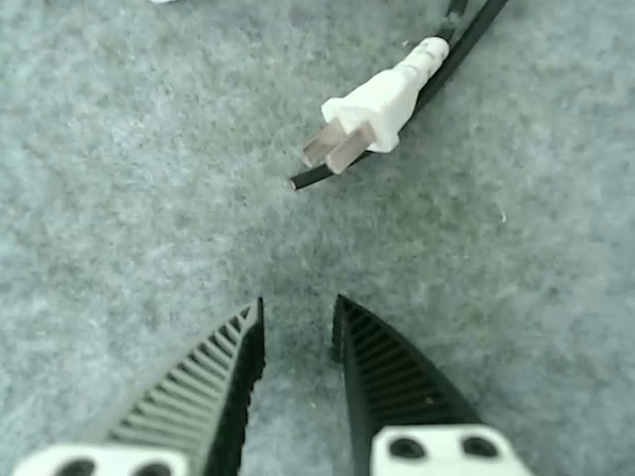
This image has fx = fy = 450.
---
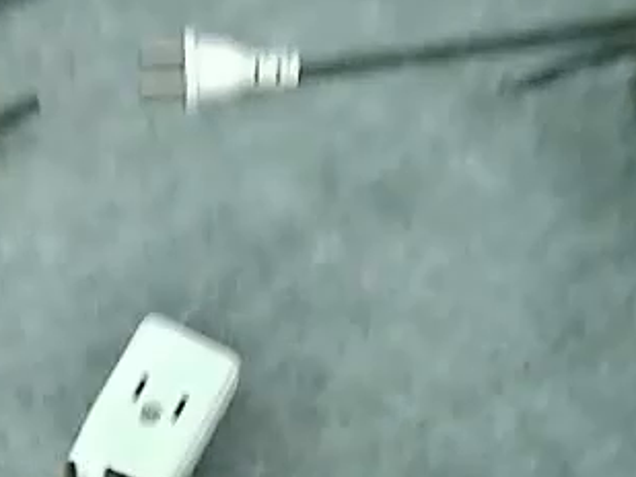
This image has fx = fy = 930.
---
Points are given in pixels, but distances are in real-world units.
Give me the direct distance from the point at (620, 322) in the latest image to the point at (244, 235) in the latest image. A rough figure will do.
11 centimeters
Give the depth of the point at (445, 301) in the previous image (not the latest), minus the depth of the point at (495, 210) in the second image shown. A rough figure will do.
-18 centimeters
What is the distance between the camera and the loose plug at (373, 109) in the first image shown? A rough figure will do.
10 centimeters
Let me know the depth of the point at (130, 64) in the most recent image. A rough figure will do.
29 centimeters
